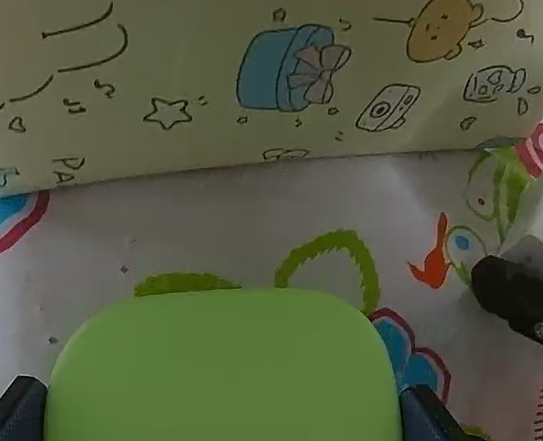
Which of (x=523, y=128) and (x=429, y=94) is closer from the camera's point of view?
(x=429, y=94)

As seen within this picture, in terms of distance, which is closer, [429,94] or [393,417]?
[393,417]

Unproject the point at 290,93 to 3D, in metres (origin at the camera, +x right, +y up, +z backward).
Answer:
(0.006, 0.035, -0.122)

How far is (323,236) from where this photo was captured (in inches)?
5.76

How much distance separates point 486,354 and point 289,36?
114 millimetres

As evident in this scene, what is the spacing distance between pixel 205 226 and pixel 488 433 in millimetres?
114

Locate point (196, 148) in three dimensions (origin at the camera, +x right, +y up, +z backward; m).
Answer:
(-0.022, 0.022, -0.135)

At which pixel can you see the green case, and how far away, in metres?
(223, 429), 0.097 metres

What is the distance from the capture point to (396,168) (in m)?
0.165

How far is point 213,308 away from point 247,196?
48 millimetres

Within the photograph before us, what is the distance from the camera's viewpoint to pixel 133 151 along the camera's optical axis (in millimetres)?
130

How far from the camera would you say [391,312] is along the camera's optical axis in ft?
0.449

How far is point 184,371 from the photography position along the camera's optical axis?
0.103 metres

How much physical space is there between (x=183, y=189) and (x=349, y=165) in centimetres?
5.9

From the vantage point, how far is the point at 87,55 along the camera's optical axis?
0.095 meters

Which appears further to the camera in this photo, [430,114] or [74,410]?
[430,114]

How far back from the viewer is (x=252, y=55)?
0.106 meters

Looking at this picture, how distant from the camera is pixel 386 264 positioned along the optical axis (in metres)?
0.144
